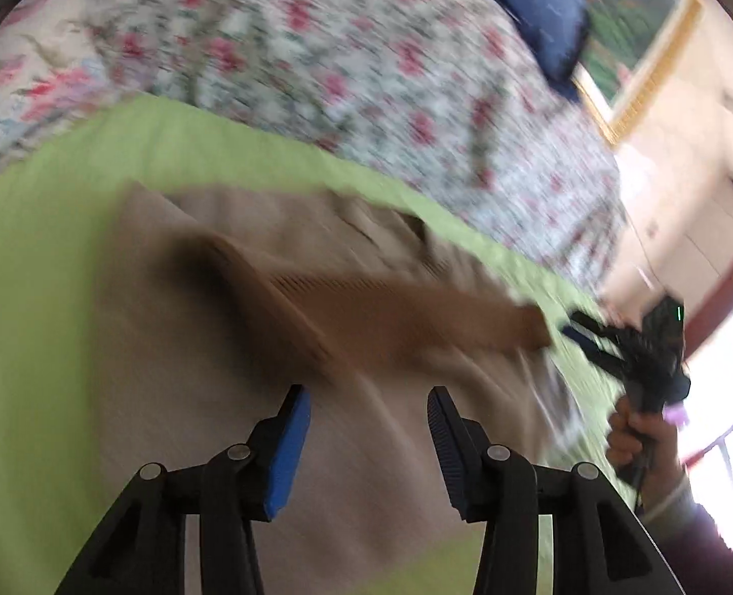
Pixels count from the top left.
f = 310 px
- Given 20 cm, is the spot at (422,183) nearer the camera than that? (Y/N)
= N
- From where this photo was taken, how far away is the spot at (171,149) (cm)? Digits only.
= 25.4
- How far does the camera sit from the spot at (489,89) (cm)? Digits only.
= 38.5
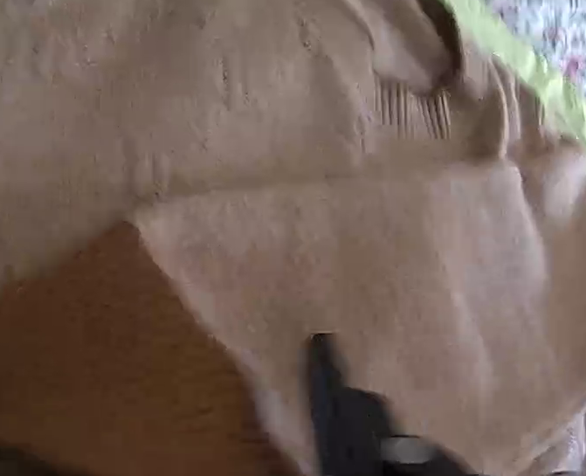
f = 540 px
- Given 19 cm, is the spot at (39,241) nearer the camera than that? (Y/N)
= Y
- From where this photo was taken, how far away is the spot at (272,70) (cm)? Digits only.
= 21.3
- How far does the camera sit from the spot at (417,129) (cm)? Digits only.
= 28.0
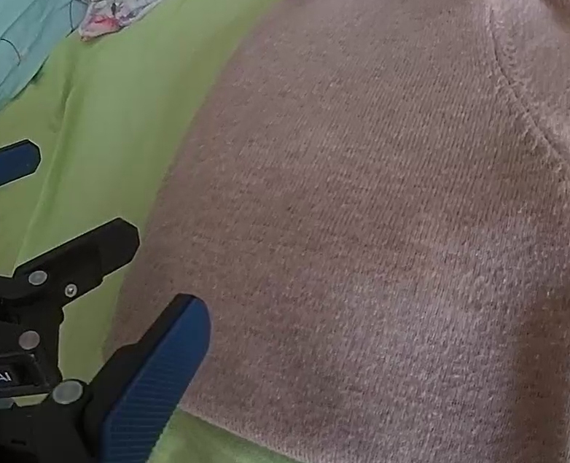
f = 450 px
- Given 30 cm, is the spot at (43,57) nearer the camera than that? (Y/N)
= N
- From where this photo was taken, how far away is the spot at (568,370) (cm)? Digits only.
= 12.9
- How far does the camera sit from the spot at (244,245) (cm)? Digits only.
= 20.1
